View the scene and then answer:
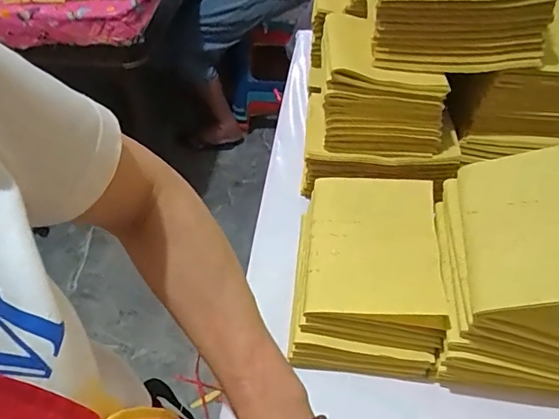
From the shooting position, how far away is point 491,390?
16.39 inches

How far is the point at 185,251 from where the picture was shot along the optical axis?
13.38 inches

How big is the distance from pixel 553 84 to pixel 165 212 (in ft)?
1.316

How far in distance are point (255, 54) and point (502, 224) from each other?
5.423 ft

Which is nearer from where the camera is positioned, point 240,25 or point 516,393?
point 516,393

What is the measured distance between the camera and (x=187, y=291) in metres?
0.337

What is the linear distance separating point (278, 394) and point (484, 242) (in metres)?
0.206

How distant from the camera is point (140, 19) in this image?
3.851 ft

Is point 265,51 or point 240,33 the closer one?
point 240,33

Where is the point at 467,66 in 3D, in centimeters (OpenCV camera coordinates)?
(18.7, -14.3, 48.5)

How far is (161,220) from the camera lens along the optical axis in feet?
1.094

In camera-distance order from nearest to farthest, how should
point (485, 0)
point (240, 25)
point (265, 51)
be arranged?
point (485, 0)
point (240, 25)
point (265, 51)

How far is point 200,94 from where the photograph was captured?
1864 millimetres

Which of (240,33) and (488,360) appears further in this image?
(240,33)

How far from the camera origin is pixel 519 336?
0.363 metres

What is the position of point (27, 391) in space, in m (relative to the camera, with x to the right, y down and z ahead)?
(-0.079, 0.057, 0.149)

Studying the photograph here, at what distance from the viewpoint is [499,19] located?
456 mm

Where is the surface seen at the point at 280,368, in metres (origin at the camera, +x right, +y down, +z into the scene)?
(0.000, 0.111, 0.334)

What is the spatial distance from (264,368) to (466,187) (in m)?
0.247

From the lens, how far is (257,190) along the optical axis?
2.068 meters

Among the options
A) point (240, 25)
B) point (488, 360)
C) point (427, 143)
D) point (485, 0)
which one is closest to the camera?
point (488, 360)

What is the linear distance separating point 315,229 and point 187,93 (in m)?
1.543

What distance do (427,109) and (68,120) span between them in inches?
13.79
